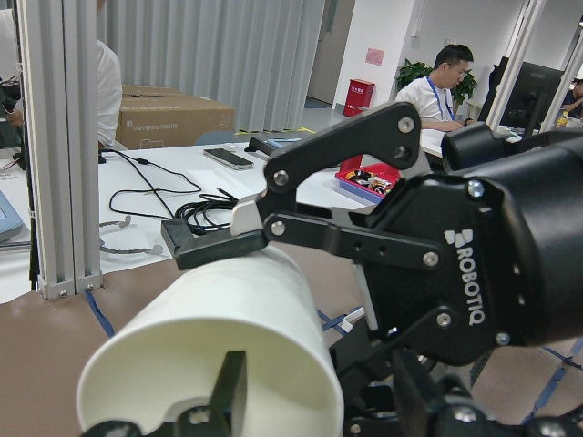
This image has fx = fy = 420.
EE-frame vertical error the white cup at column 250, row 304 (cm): 3.5 up
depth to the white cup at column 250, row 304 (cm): 12.8
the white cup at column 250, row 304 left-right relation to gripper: left
